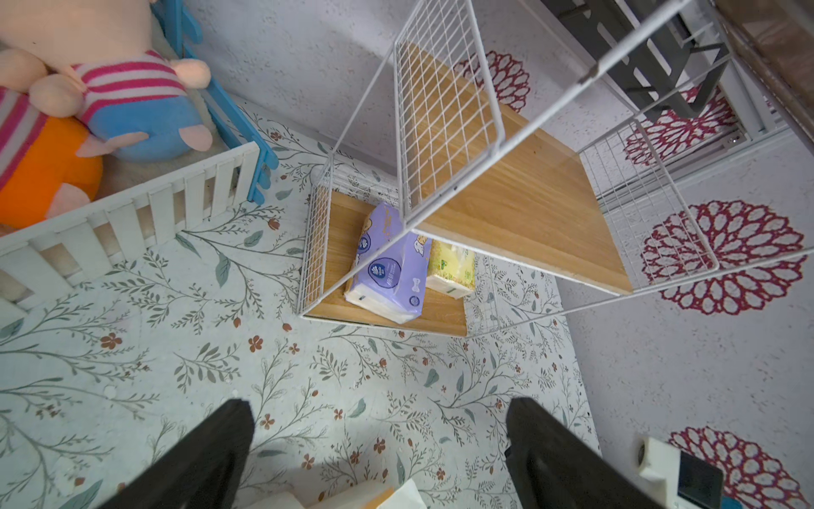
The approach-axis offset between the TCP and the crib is one hundred thirty-eight millimetres.
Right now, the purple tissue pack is two hundred seventy-three millimetres from the gripper tips.
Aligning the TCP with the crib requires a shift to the left.
